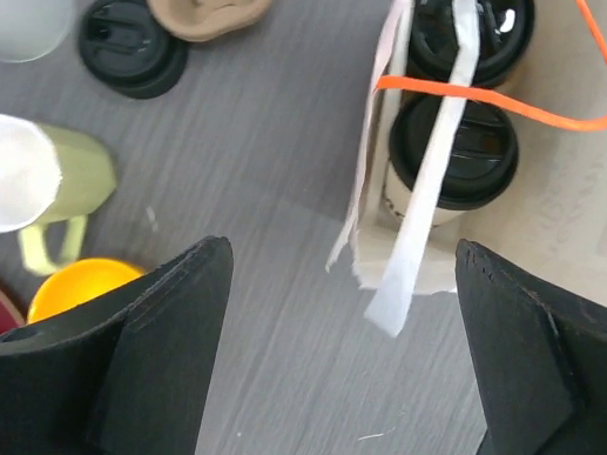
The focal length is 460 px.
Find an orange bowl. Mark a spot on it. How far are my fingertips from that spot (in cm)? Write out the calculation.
Where the fingertips would meet: at (342, 246), depth ~ 14.9 cm
Orange bowl: at (82, 281), depth ~ 39.4 cm
Forward = object depth - fingertip depth = 39.4 - 14.9 = 24.5 cm
Right of the fingertips ~ -23.0 cm
Down from the fingertips ~ 6.1 cm
Distance = sqrt(forward**2 + right**2 + down**2) = sqrt(24.5**2 + (-23.0)**2 + 6.1**2) = 34.2 cm
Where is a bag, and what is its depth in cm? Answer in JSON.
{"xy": [580, 216], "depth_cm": 25.1}
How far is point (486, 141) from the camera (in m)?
0.303
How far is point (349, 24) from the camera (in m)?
0.436
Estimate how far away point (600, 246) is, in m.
0.223
